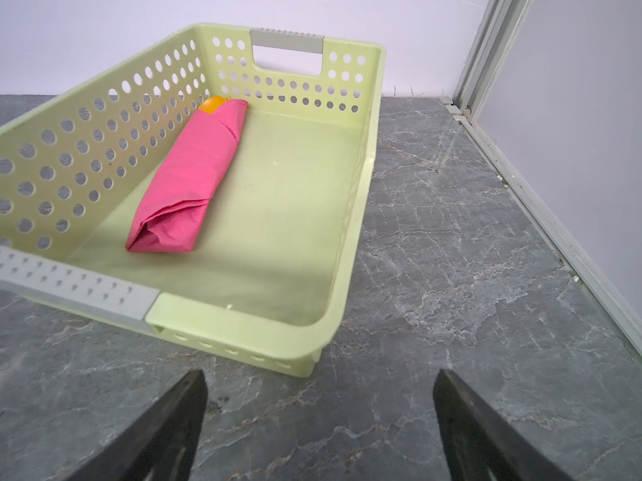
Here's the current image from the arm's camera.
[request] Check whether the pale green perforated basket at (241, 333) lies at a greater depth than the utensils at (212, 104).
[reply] no
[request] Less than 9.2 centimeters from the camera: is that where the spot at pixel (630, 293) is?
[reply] no
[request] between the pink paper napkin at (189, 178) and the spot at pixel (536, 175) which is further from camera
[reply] the spot at pixel (536, 175)
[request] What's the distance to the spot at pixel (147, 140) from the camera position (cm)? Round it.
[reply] approx. 25 centimeters
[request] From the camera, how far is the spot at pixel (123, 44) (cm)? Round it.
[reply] approx. 35 centimeters
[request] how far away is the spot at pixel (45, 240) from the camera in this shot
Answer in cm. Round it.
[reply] approx. 18 centimeters
